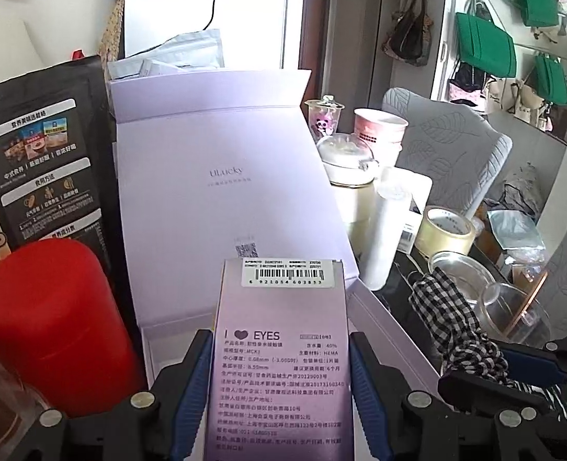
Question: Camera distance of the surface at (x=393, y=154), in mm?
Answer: Close to 471 mm.

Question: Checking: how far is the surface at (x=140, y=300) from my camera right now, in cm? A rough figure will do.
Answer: 25 cm from the camera.

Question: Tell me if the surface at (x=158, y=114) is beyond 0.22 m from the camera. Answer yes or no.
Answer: Yes.

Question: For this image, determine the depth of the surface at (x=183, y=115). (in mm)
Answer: About 335 mm.

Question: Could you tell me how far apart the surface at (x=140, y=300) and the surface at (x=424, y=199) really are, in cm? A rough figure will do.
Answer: About 40 cm apart.

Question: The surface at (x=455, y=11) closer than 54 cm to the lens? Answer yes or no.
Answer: No.

